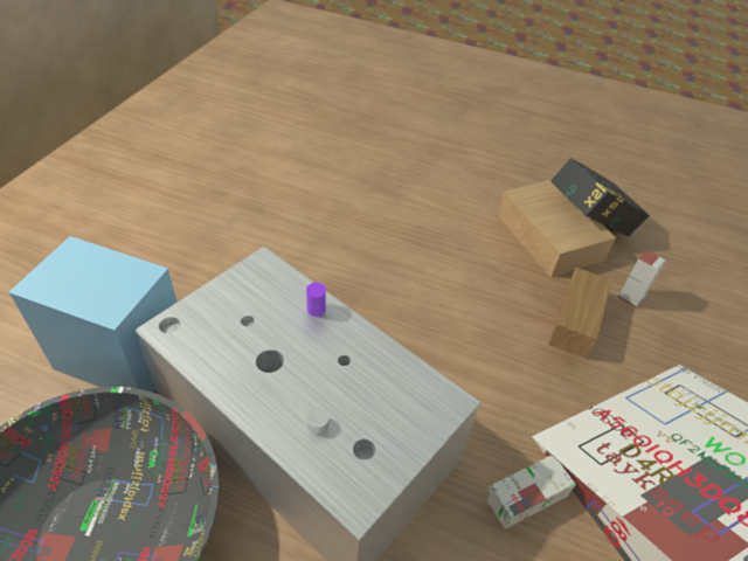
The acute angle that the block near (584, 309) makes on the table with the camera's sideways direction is 65 degrees.
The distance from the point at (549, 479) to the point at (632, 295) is 21 cm.
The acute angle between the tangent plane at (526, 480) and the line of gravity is 90 degrees.
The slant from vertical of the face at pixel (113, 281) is 90 degrees.
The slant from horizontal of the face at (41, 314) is 90 degrees.
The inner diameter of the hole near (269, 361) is 2 cm.
